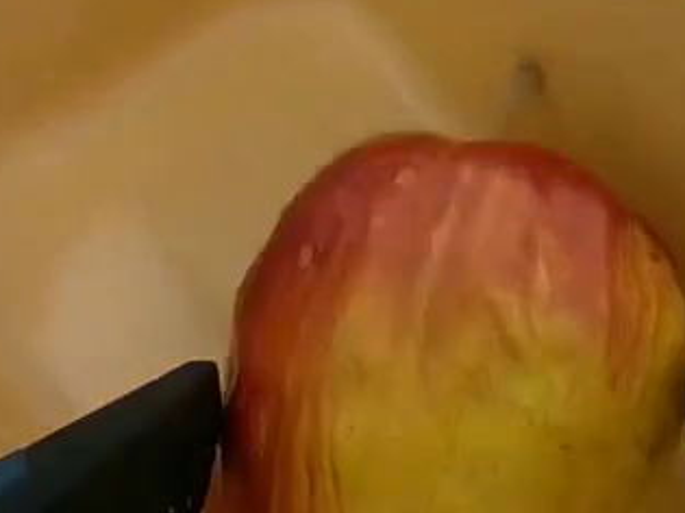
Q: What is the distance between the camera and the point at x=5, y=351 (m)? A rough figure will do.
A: about 0.16 m
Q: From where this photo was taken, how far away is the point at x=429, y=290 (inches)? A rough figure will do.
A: about 4 in
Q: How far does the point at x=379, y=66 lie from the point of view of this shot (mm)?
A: about 169 mm
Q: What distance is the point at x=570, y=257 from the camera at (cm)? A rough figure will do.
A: about 10 cm
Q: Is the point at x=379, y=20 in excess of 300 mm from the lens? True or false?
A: false
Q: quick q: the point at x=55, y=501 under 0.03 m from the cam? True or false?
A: false
